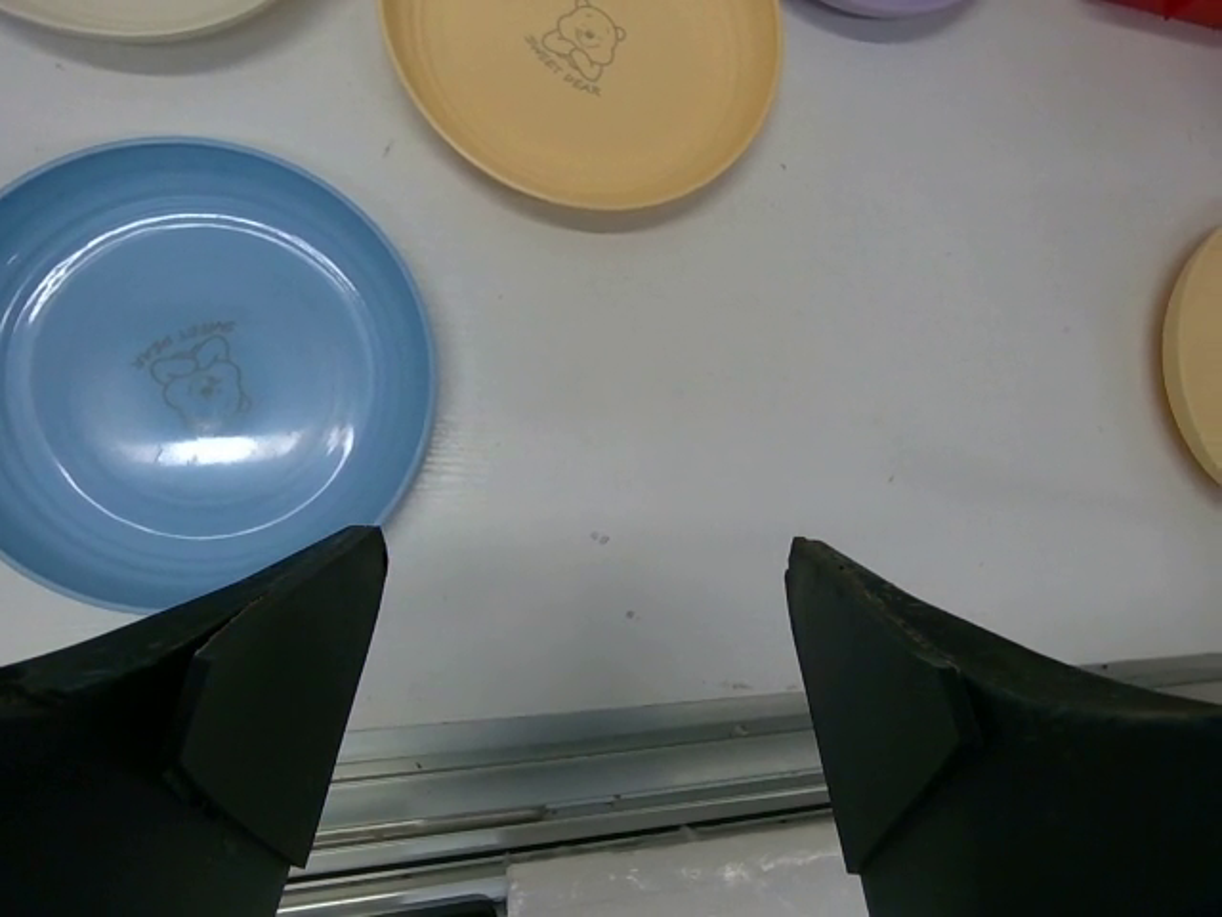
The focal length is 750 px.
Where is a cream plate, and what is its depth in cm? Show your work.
Pixel: (592, 104)
Opposite edges: (419, 105), (770, 105)
Size in pixels = 770 - 419 = 351 px
Physical size ~ 17.4 cm
Distance from the camera = focal length * physical size / size in pixels = 750 * 17.4 / 351 = 37.2 cm
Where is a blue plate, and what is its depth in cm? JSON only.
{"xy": [218, 396], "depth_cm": 32.4}
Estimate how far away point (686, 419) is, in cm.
38.0
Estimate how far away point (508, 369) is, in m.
0.360
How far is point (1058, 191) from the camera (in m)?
0.444
